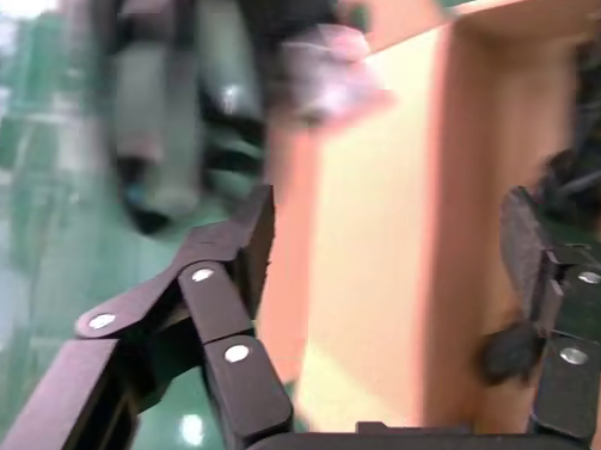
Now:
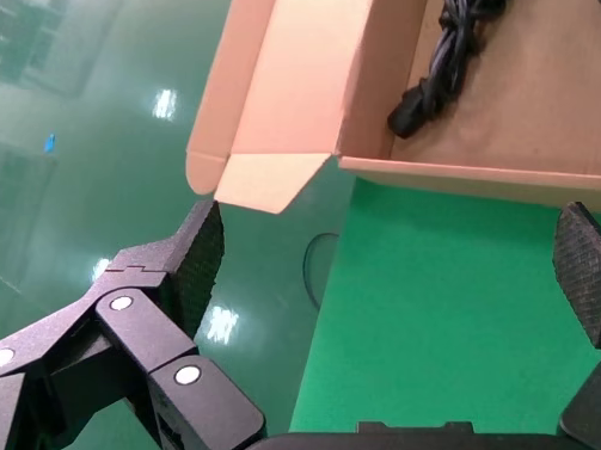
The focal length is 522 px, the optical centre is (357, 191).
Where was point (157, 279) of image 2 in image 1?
on the gripper
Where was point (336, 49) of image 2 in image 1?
[399, 257]
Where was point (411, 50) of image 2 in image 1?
[489, 273]
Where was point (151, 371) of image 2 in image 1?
on the gripper
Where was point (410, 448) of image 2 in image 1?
on the gripper
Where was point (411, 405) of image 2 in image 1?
out of view
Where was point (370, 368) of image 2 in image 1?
out of view
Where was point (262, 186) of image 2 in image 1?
[329, 407]
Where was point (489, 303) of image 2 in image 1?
out of view
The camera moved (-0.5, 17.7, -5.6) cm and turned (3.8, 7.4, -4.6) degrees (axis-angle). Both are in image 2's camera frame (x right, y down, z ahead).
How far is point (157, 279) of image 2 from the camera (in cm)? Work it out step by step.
Match in image 1: it moves with the camera, so can't triangulate
Estimated depth ≈ 11.5 cm
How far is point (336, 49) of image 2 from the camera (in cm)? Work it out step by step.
Match in image 1: (399, 257)
Lens distortion: small
Corrected for the turn = (399, 257) rotated by (-3.8, -7.4, 4.6) degrees = (325, 293)
Shift in y = 293 - 49 = 244 px
Pixels from centre = 293 - 191 = 102 px
Depth = (focal length · move down - pixels from centre · move ahead) / shift = (522 · 17.7 - 102 · (-5.6)) / 244 = (9239.4 - (-571.2)) / 244 = 9810.6 / 244 = 40.2 cm
